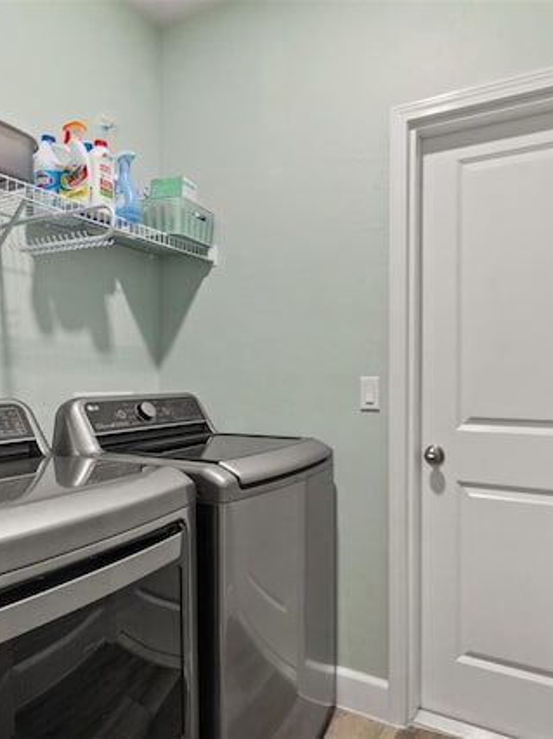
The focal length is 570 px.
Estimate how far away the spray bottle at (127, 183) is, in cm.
188.7
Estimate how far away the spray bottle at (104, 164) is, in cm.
171.1
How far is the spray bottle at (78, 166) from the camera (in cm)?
165.6
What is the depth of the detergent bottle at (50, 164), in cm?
160.4
